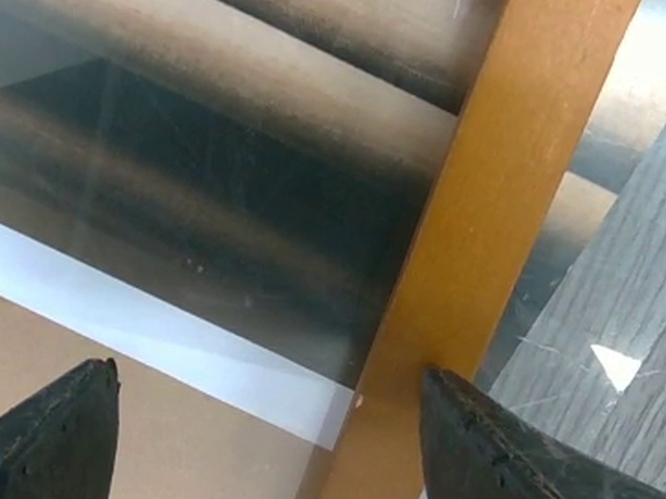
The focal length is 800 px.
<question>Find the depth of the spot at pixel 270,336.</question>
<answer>From where the picture was taken, the spot at pixel 270,336 is about 6.9 inches away.</answer>
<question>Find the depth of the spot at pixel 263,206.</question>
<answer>From where the picture was taken, the spot at pixel 263,206 is about 6.5 inches away.</answer>
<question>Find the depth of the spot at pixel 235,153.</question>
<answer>From where the picture was taken, the spot at pixel 235,153 is about 6.4 inches away.</answer>
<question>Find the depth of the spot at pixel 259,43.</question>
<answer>From where the picture was taken, the spot at pixel 259,43 is about 6.1 inches away.</answer>
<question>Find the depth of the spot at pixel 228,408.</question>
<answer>From where the picture was taken, the spot at pixel 228,408 is about 7.2 inches away.</answer>
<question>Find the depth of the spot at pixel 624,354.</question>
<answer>From where the picture was taken, the spot at pixel 624,354 is about 6.9 inches away.</answer>
